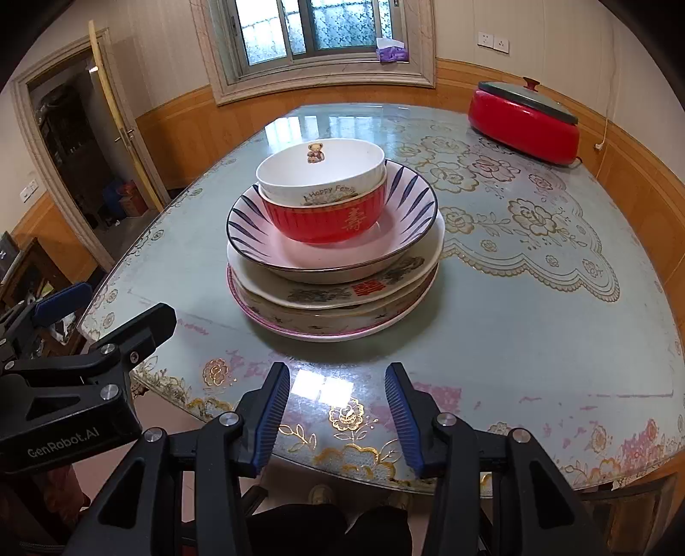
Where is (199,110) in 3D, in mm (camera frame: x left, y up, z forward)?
(1001, 1379, 1371)

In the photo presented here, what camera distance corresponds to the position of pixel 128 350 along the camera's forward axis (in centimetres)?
10.5

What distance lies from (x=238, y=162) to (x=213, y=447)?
1.815 ft

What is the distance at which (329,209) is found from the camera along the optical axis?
17.0 cm

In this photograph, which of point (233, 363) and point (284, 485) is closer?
point (233, 363)

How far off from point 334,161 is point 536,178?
0.415 m

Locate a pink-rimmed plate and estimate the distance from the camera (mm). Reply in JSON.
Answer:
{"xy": [323, 335], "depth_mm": 177}

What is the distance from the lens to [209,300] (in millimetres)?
249

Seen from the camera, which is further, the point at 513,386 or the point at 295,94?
the point at 295,94

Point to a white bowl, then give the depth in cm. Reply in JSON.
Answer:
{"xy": [317, 170], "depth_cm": 22.4}

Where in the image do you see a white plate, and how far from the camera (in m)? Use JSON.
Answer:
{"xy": [299, 295], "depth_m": 0.173}

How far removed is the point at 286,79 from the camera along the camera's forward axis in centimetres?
112.4

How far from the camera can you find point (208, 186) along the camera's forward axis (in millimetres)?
426

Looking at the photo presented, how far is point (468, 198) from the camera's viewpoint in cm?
31.5

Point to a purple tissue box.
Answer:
(390, 50)

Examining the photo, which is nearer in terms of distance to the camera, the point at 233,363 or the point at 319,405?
the point at 319,405

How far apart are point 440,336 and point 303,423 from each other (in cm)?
12.5

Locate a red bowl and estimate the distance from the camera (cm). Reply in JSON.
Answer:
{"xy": [326, 222], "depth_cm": 17.8}

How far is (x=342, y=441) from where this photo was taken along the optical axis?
15.9 centimetres

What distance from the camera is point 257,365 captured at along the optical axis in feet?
0.661

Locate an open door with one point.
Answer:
(115, 111)

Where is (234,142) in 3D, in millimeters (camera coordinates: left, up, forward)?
(742, 1138, 1570)

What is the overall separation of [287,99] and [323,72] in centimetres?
28.7
